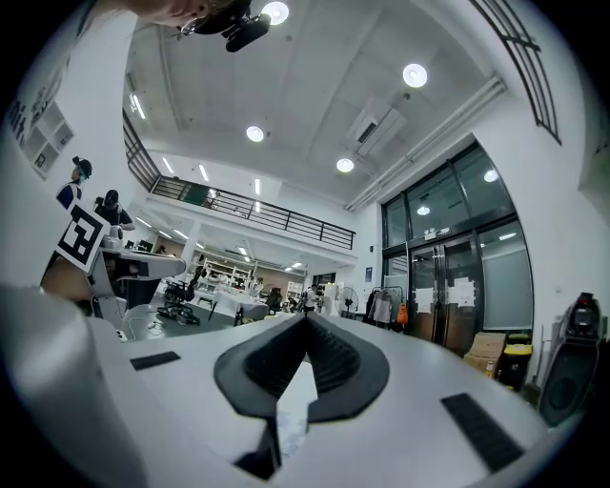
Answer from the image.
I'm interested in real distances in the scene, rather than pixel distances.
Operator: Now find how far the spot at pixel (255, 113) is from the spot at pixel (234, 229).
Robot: 3.90 meters.
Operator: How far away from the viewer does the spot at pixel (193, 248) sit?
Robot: 3.61 meters.
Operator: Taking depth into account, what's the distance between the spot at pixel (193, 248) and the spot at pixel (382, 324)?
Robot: 5.84 meters.
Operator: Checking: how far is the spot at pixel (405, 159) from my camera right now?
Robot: 3.18 meters.
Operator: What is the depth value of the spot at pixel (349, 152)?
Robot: 4.58 meters.
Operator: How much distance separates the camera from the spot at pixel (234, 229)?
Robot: 4.17 meters.
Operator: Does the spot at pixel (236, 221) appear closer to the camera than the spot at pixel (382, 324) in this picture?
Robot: No.
